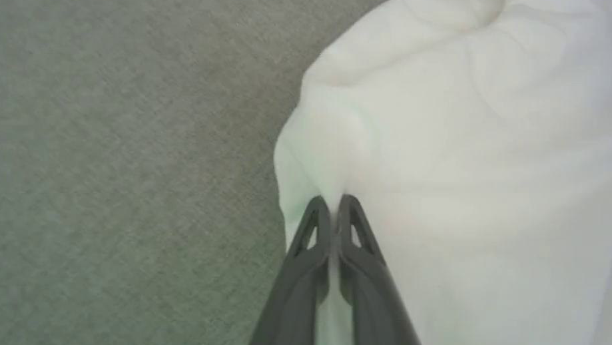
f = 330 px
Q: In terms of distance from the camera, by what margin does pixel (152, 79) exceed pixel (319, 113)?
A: 2.7 centimeters
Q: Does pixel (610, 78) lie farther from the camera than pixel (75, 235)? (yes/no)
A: yes
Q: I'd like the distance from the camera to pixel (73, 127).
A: 14.3 centimeters
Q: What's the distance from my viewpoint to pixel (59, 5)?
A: 16.6 centimeters
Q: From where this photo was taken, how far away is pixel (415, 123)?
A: 14.5 centimeters
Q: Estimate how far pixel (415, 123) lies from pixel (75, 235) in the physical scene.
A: 14.2 centimeters
